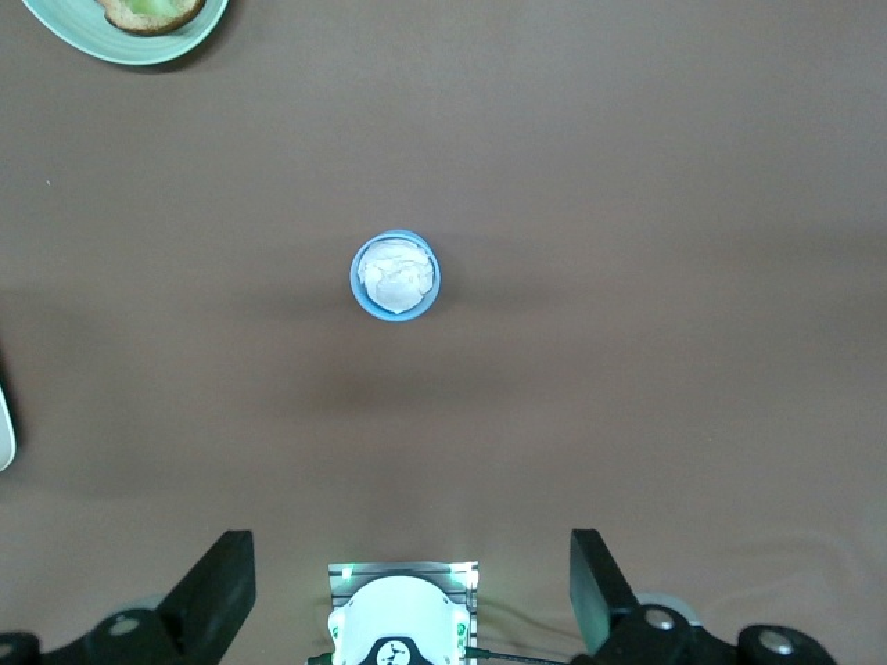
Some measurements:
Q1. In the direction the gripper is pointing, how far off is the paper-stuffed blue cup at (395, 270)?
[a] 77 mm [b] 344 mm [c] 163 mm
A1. b

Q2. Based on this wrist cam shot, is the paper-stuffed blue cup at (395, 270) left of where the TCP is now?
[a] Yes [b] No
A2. a

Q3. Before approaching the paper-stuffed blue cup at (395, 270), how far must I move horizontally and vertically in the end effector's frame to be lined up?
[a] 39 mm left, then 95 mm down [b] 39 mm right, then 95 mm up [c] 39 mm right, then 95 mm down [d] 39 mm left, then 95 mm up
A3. d

